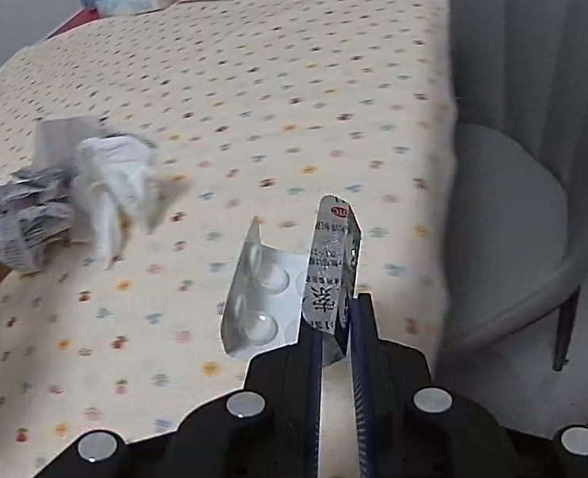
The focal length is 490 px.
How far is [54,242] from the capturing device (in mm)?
294

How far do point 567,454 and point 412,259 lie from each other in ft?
0.55

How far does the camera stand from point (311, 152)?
29.1cm

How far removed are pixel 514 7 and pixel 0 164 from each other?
0.68m

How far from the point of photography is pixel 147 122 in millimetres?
374

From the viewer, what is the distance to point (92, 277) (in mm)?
263

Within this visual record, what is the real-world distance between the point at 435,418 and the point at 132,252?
227 mm

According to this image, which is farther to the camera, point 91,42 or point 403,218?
point 91,42

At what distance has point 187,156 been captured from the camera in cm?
32.4

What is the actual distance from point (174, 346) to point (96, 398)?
1.85 inches

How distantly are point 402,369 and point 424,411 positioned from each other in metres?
0.02

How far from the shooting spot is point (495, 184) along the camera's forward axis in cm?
63.8

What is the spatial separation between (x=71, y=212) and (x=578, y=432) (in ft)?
0.92

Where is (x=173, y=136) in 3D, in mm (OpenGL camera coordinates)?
(-91, 75, -347)

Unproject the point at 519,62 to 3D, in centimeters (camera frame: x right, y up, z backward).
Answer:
(33.1, 25.5, -62.1)

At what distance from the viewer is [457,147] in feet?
2.33

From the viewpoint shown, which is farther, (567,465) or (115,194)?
(115,194)

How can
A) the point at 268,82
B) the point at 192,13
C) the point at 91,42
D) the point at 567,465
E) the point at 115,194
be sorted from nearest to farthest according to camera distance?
1. the point at 567,465
2. the point at 115,194
3. the point at 268,82
4. the point at 192,13
5. the point at 91,42

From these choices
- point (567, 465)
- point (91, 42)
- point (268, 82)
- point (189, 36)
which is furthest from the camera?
point (91, 42)

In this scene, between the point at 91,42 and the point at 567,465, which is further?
the point at 91,42

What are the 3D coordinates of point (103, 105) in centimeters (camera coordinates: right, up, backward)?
(-18.4, 12.3, -42.4)

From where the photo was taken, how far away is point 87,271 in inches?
10.53

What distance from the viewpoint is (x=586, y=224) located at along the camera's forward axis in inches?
18.95
